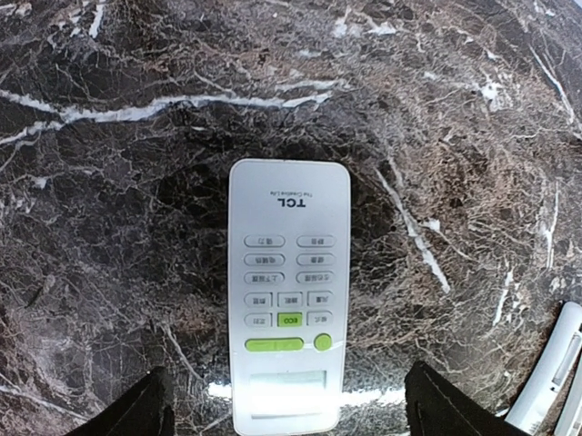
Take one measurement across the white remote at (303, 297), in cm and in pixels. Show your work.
Actual size ≈ 5.4 cm
Edges: (228, 297), (347, 297)
Apparent size = 347 - 228 = 119 px
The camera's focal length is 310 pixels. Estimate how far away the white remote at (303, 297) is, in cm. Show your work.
Depth = focal length * actual size / apparent size = 310 * 5.4 / 119 = 14.1 cm
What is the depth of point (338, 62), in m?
0.16
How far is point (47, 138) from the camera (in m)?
0.13
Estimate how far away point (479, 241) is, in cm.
16.9
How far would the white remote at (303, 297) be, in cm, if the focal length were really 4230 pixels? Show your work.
Depth = focal length * actual size / apparent size = 4230 * 5.4 / 119 = 191.9 cm
